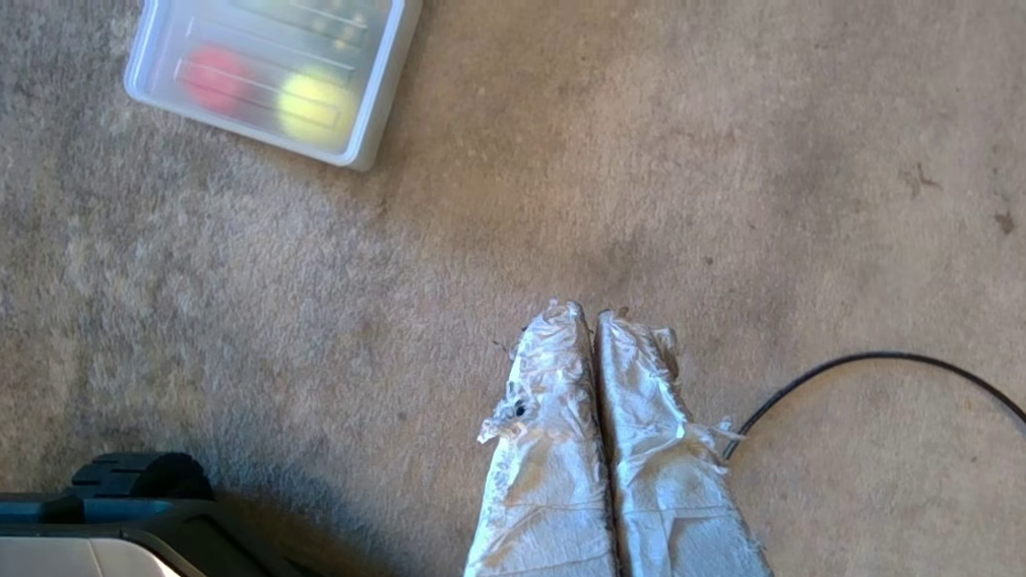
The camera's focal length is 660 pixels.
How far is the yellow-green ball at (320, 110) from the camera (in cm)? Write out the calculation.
Actual size: about 6.1 cm
Edge pixels: (277, 101), (354, 117)
Apparent size = sqrt((354 - 277)^2 + (117 - 101)^2) = 79 px
Distance = focal length * actual size / apparent size = 660 * 6.1 / 79 = 51.0 cm
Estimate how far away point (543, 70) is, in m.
0.56
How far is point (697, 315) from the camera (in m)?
0.56
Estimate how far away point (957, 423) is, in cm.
56.7
